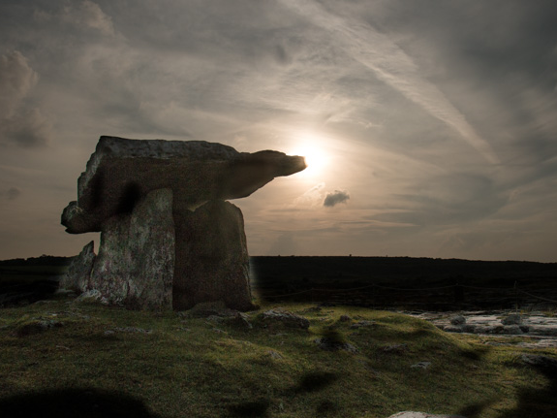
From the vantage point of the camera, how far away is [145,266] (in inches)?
608

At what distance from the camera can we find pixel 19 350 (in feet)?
31.1

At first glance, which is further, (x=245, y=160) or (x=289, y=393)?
(x=245, y=160)

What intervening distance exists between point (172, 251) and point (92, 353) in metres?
6.60

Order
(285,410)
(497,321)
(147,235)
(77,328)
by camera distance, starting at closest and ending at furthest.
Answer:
1. (285,410)
2. (77,328)
3. (147,235)
4. (497,321)

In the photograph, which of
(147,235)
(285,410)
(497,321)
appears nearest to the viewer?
(285,410)

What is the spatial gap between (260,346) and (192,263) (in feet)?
25.7

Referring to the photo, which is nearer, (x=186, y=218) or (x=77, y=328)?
(x=77, y=328)

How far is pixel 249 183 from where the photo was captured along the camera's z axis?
1945 centimetres

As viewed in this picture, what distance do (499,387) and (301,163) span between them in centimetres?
1137

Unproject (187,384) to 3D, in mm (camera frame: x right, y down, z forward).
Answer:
(-1739, 3365, 8477)

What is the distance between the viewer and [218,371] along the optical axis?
358 inches

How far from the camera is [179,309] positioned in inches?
685

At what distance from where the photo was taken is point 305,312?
18726 millimetres

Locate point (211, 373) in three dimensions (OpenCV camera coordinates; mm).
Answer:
(-1356, 3363, 8994)

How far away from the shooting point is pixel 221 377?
8.88 metres

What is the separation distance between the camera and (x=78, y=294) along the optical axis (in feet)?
60.5

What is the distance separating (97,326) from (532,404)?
10344mm

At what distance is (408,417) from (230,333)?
24.9 feet

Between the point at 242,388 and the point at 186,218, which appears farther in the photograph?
the point at 186,218

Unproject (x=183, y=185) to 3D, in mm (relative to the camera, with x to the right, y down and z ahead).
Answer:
(-3688, -901, 17425)

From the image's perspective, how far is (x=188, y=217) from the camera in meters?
18.3

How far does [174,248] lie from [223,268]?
2198mm
